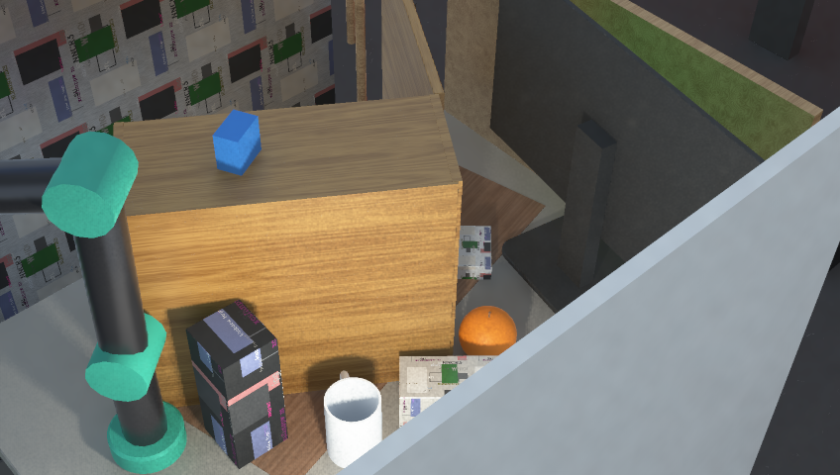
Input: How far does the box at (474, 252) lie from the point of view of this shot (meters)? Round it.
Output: 1.7 m.
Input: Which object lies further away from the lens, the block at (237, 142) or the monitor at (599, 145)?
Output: The monitor.
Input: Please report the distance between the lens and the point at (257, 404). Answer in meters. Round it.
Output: 1.4 m.
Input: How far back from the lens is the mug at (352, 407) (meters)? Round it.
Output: 1.5 m.
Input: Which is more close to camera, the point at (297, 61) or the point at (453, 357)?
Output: The point at (453, 357).
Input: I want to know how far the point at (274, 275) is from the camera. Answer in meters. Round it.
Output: 1.4 m.
